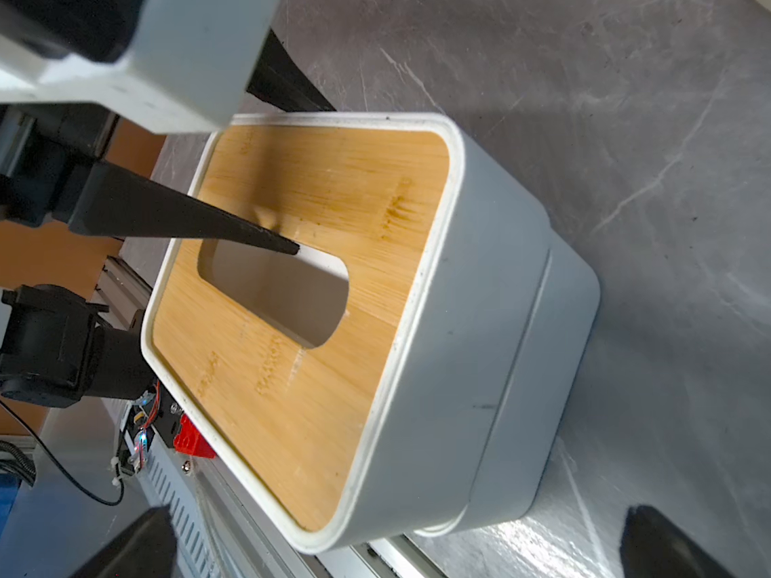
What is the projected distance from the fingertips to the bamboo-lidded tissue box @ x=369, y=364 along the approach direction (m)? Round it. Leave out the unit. 0.05
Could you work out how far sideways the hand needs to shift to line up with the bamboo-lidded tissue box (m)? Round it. left by 0.01
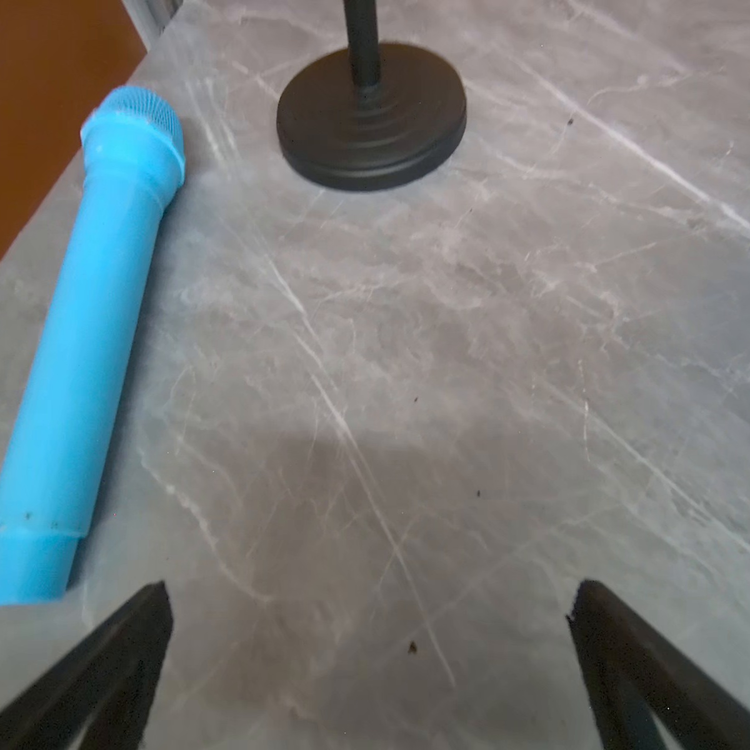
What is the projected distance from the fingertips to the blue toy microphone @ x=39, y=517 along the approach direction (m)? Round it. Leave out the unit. 0.05
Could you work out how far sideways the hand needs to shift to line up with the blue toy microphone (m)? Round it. left by 0.12
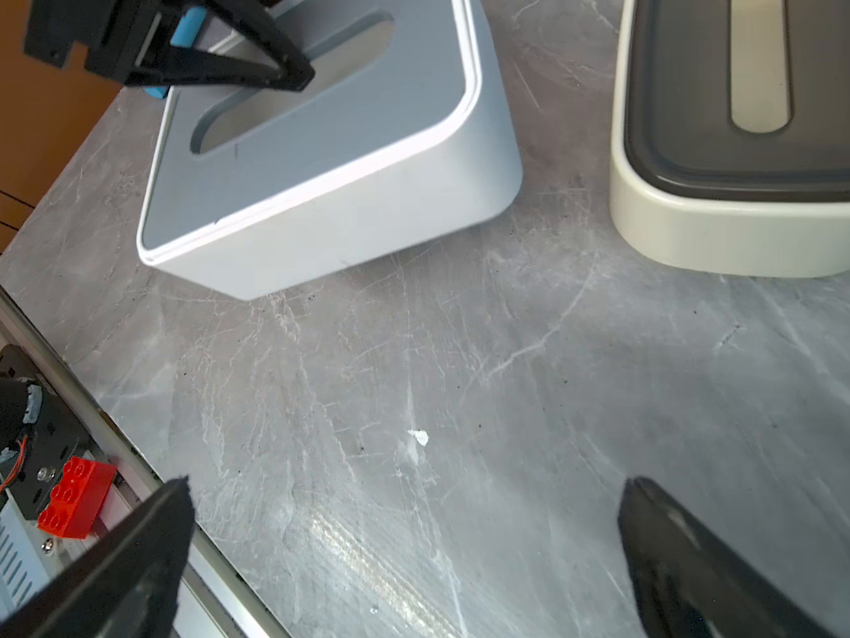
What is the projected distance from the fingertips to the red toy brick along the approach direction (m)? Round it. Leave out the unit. 0.15
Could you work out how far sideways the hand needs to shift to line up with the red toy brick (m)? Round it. left by 0.25
